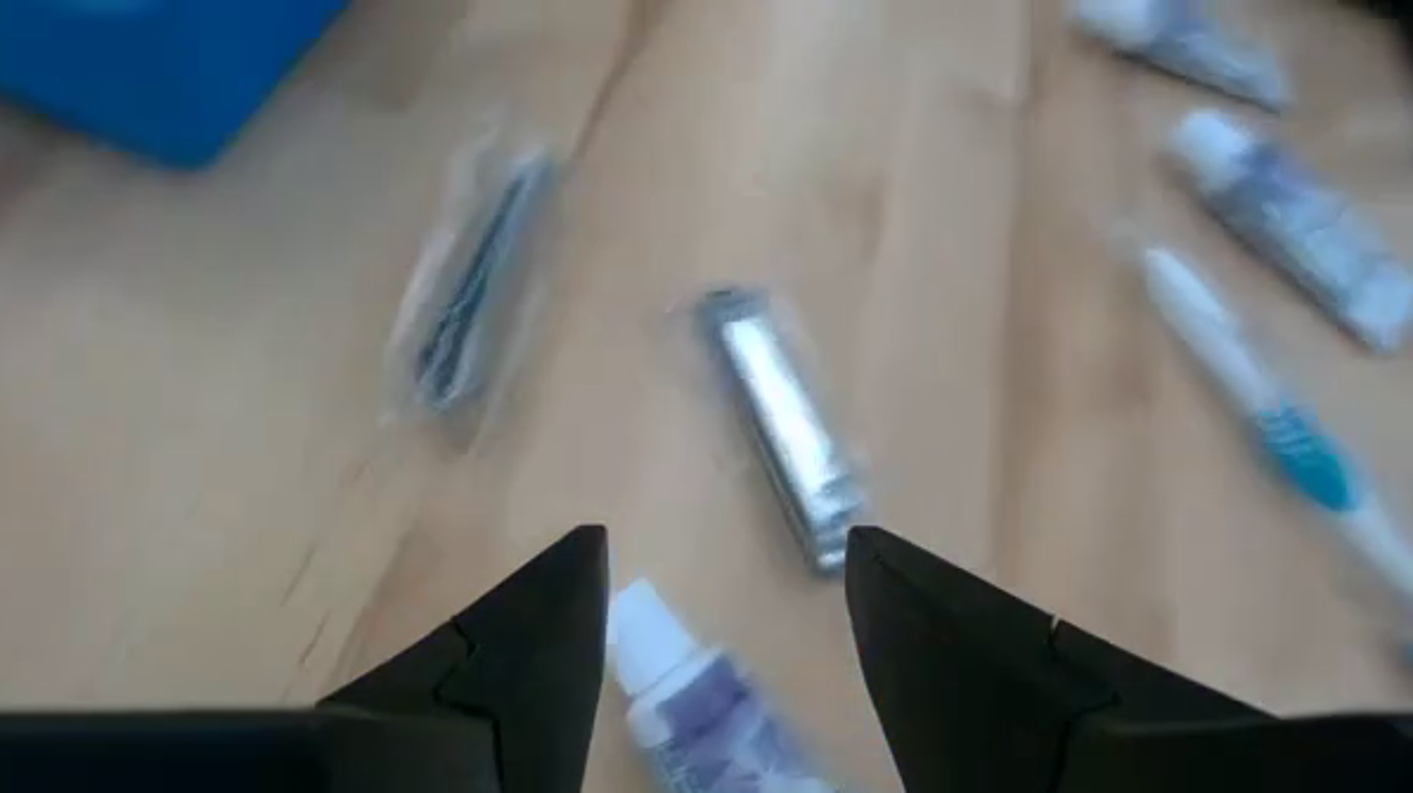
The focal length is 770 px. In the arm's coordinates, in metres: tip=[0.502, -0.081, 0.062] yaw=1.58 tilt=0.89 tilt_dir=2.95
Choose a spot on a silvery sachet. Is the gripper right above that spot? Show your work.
Silvery sachet: at (779, 432)
Where the gripper would land: (662, 643)
Offset right in the image ≈ 0.030 m
Offset up in the image ≈ 0.054 m
Image right, in the arm's axes = (cos(yaw), sin(yaw)) = (cos(1.58), sin(1.58)) = (-0.009, 1.000)
Image up, in the arm's axes = (-sin(yaw), cos(yaw)) = (-1.000, -0.009)
Move = offset right · image right + offset up · image up = 0.030 · (-0.009, 1.000) + 0.054 · (-1.000, -0.009) = (-0.054, 0.030) m
Goal = tip + move = (0.502, -0.081) + (-0.054, 0.030) = (0.448, -0.051) m
Distance to move = √((-0.054)² + 0.030²) = 0.062 m
Lined up (within 0.02 m)? 0.062 ≥ 0.02, so no
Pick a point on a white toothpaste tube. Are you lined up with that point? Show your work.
White toothpaste tube: at (715, 756)
Where the gripper would land: (662, 643)
Offset right in the image ≈ 0.010 m
Offset up in the image ≈ -0.020 m
Image right, in the arm's axes = (cos(yaw), sin(yaw)) = (cos(1.58), sin(1.58)) = (-0.009, 1.000)
Image up, in the arm's axes = (-sin(yaw), cos(yaw)) = (-1.000, -0.009)
Move = offset right · image right + offset up · image up = 0.010 · (-0.009, 1.000) + (-0.020) · (-1.000, -0.009) = (0.020, 0.010) m
Goal = tip + move = (0.502, -0.081) + (0.020, 0.010) = (0.522, -0.071) m
Distance to move = √(0.020² + 0.010²) = 0.022 m
Lined up (within 0.02 m)? 0.022 ≥ 0.02, so no
